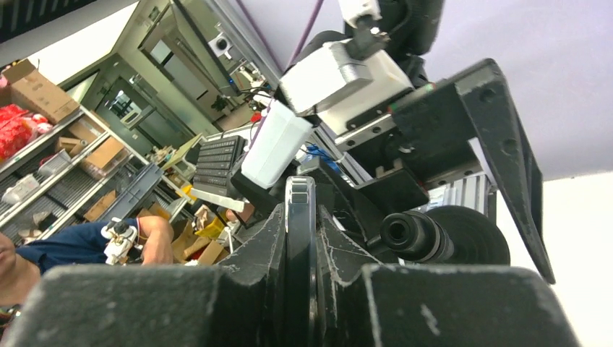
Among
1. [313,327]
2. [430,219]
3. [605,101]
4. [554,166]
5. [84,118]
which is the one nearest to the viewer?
[313,327]

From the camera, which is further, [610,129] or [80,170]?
[80,170]

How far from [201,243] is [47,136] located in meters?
1.787

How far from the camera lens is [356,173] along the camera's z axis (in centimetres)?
76.4

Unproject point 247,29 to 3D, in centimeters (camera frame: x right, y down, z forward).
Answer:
(-12.1, -30.7, 65.8)

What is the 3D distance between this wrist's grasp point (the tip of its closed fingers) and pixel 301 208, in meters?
0.038

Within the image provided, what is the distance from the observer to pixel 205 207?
3.241 metres

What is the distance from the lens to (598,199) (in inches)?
20.59

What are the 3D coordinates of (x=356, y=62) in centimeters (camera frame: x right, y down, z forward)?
(2.7, -5.9, 16.5)

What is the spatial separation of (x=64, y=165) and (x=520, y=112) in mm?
3699

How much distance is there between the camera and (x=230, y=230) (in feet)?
9.358

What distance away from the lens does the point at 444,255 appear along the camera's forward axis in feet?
0.777

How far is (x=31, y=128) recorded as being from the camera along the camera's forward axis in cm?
288.2

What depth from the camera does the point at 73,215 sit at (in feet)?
10.223

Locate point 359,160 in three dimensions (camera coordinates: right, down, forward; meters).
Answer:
(0.042, -0.011, 0.237)

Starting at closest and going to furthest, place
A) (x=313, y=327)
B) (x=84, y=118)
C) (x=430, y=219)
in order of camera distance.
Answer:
(x=313, y=327) → (x=430, y=219) → (x=84, y=118)

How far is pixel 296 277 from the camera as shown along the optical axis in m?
0.098

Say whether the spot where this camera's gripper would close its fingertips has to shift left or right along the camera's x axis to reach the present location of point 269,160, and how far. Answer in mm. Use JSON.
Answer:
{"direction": "left", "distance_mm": 44}

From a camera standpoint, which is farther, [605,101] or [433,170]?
[605,101]

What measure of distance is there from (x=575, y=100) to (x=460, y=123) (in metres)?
0.509

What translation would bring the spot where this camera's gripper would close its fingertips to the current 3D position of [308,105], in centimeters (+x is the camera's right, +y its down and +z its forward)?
(0.4, -5.6, 2.7)

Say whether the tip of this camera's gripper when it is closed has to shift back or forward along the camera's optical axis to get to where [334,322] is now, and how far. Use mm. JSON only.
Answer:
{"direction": "back", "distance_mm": 91}

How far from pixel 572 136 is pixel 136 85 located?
17.319 ft

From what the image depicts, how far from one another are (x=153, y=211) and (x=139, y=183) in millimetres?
353

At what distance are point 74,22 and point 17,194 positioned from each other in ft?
6.768

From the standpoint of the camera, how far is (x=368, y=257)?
0.087 m

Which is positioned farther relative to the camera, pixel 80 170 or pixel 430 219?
pixel 80 170
